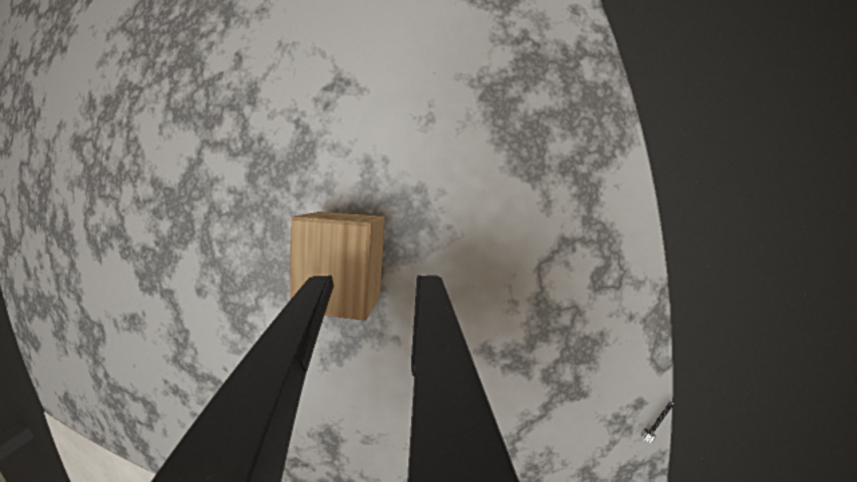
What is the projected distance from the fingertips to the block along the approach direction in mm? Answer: 23
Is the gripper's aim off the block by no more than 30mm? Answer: yes
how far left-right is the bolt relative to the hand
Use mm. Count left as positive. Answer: -150
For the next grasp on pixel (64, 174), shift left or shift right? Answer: left
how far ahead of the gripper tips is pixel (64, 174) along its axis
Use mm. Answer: 81
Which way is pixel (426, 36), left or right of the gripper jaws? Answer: right
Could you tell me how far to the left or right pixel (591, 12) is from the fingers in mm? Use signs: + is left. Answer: -97
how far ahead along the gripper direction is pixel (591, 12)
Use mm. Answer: 106
